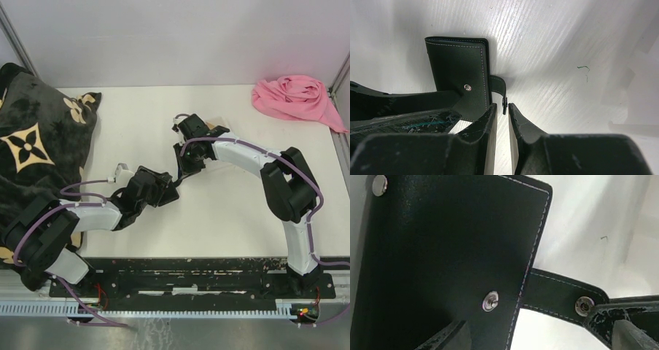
**Which object has the greater depth, the spot at (376, 282) or the spot at (518, 264)?
A: the spot at (518, 264)
B: the spot at (376, 282)**
A: the spot at (518, 264)

**Is the camera more than 5 cm away from the spot at (416, 183)?
A: No
B: Yes**
B: Yes

**What is the distance between the spot at (376, 282) and the spot at (498, 201), measured point to point?
A: 5.2 cm
B: 9.5 cm
C: 17.3 cm**
A: 5.2 cm

**If you measured from the camera, how much farther would the spot at (651, 258) be than the spot at (545, 239)?
A: 13.6 cm
B: 28.0 cm
C: 57.8 cm
D: 6.6 cm**
D: 6.6 cm

**Is the separation between the spot at (498, 201) and the camera under 30 cm?
A: Yes
B: No**
A: Yes

**what is distance of the spot at (532, 242) to the camera
A: 28.9 cm
B: 16.9 cm
C: 9.9 cm
D: 49.4 cm**
B: 16.9 cm

